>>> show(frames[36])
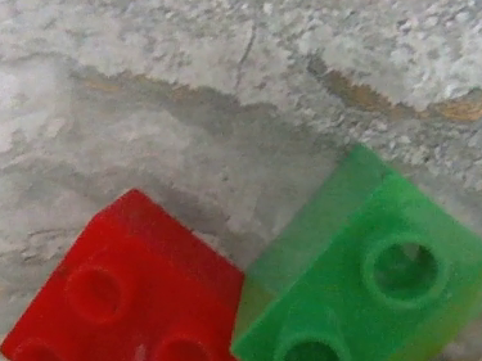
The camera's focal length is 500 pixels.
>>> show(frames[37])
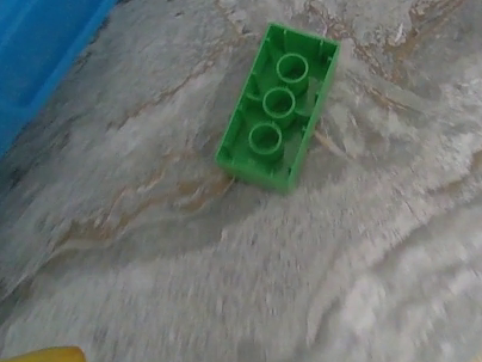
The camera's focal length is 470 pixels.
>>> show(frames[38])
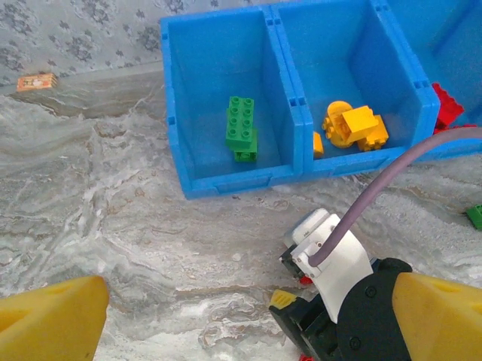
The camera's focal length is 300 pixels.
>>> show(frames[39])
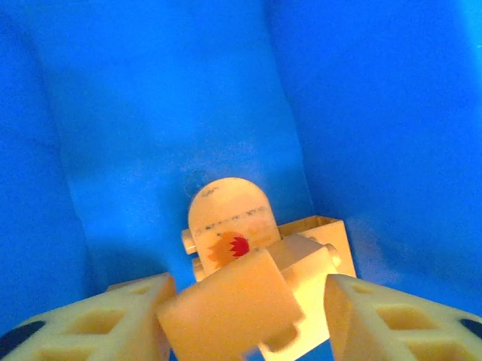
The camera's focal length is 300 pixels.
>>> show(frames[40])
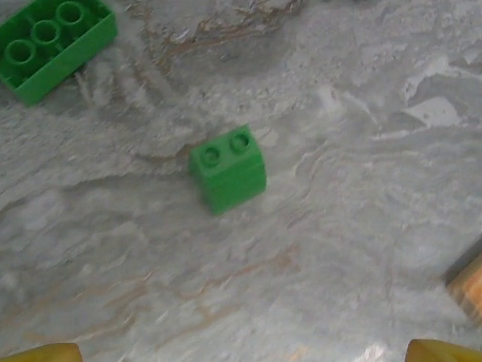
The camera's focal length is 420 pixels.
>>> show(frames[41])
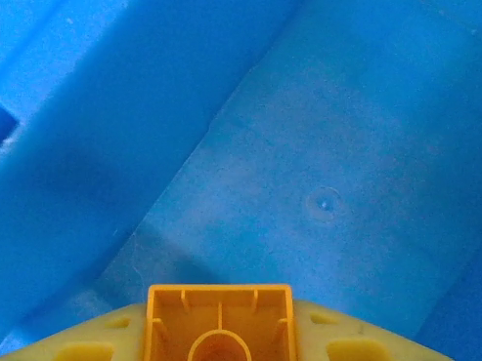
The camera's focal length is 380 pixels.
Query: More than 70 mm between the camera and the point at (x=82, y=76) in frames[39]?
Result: yes
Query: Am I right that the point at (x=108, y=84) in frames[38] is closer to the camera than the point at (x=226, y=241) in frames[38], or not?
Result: no
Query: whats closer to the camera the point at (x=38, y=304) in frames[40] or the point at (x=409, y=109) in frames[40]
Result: point at (x=38, y=304) in frames[40]
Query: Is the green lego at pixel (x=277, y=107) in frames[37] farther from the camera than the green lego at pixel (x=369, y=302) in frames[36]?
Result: yes
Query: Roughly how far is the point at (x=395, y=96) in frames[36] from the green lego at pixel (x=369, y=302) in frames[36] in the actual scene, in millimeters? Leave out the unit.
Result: 38
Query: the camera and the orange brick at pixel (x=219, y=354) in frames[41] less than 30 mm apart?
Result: no
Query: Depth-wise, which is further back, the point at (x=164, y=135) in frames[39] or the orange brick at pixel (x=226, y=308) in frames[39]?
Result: point at (x=164, y=135) in frames[39]
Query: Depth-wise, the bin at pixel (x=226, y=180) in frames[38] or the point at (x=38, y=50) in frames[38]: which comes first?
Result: bin at pixel (x=226, y=180) in frames[38]
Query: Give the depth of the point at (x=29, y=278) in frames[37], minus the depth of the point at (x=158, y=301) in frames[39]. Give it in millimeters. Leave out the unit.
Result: 129
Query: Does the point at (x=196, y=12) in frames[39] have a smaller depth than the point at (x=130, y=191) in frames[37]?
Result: yes
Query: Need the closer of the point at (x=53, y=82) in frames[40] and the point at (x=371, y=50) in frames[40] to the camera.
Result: point at (x=53, y=82) in frames[40]
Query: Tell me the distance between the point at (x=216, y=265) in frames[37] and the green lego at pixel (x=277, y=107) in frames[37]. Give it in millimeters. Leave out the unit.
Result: 71
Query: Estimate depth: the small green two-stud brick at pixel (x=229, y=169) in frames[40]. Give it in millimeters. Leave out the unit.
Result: 198
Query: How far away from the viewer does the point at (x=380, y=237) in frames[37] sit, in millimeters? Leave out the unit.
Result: 192
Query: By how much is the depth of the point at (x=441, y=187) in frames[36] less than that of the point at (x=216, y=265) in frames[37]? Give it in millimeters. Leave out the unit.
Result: 111
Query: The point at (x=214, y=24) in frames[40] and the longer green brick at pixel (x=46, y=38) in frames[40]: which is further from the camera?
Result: point at (x=214, y=24) in frames[40]
